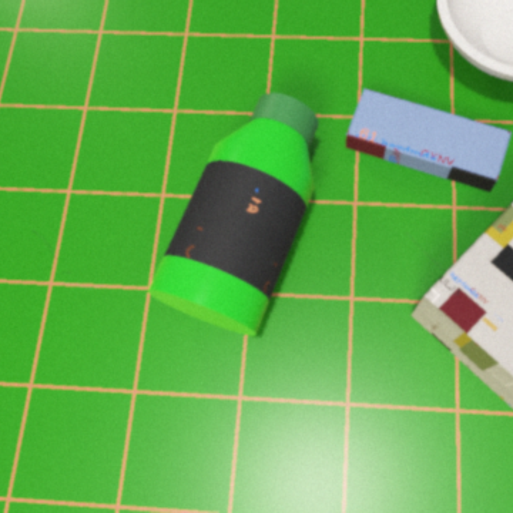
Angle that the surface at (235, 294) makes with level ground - 38 degrees
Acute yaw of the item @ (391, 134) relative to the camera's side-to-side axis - 22 degrees
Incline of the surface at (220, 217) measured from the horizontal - 5 degrees
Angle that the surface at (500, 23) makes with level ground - 0 degrees
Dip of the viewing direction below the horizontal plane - 71 degrees
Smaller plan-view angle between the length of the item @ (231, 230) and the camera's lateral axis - 68 degrees
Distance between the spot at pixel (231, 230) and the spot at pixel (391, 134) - 10 cm
